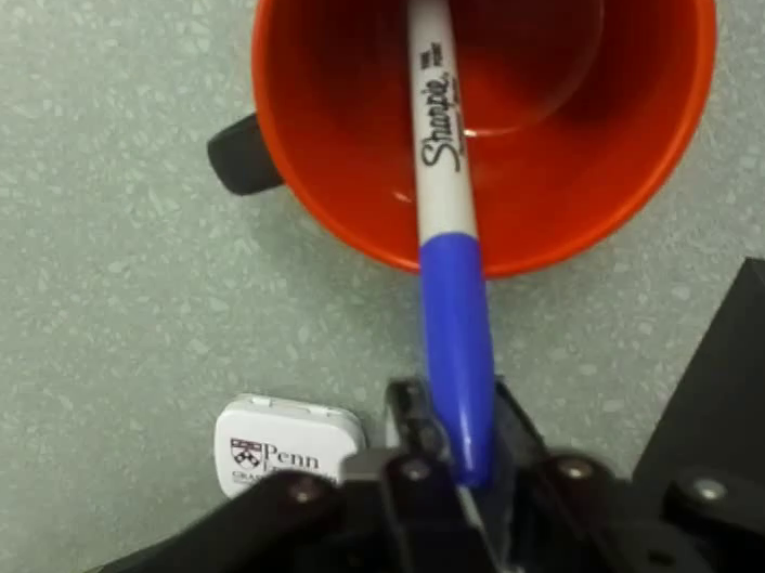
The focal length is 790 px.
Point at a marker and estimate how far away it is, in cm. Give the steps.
Position in the image: (451, 255)
Edge pixels: (419, 234), (476, 229)
Apparent size = sqrt((476 - 419)**2 + (234 - 229)**2) = 57 px
Actual size ~ 1.2 cm
Depth = focal length * actual size / apparent size = 790 * 1.2 / 57 = 16.6 cm
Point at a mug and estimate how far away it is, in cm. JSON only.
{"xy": [585, 36], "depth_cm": 21.5}
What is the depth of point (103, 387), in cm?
34.3
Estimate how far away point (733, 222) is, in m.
0.24
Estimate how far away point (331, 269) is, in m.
0.28
